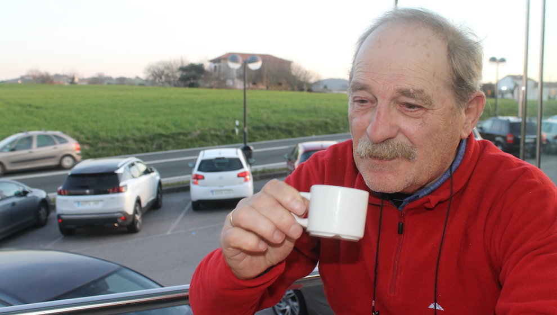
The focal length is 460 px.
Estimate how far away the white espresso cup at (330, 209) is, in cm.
121.3
